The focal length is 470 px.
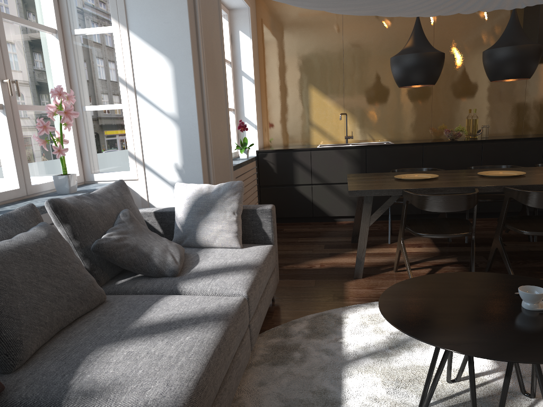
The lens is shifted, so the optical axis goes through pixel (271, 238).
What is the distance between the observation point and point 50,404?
1393mm

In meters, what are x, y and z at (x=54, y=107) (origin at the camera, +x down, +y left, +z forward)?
(-0.85, 1.41, 3.04)

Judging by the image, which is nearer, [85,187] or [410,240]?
[85,187]

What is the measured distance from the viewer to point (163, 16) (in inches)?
128

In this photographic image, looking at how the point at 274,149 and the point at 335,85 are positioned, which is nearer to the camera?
the point at 274,149

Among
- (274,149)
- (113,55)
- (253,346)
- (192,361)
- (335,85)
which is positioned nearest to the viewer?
(192,361)

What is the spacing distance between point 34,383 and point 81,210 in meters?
1.17

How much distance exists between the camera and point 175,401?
138 cm

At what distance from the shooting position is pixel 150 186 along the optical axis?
3573 millimetres

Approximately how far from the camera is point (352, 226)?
536cm

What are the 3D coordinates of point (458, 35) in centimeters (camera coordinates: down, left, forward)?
(-241, -222, 556)

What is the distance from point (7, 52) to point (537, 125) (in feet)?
18.4

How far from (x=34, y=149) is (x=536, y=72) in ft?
148

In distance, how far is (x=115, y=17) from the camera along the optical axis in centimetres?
330

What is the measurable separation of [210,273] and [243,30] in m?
3.95

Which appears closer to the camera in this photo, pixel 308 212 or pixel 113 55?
pixel 308 212

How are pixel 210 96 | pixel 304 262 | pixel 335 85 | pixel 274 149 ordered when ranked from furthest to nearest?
pixel 335 85
pixel 274 149
pixel 304 262
pixel 210 96

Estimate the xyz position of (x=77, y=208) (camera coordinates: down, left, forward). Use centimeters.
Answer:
(-16, 100, 243)

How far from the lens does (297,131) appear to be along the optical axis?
6.09 m

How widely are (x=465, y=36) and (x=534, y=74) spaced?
0.93 m

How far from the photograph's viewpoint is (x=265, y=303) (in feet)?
8.78

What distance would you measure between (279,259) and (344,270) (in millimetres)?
665

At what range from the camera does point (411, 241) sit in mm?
4564
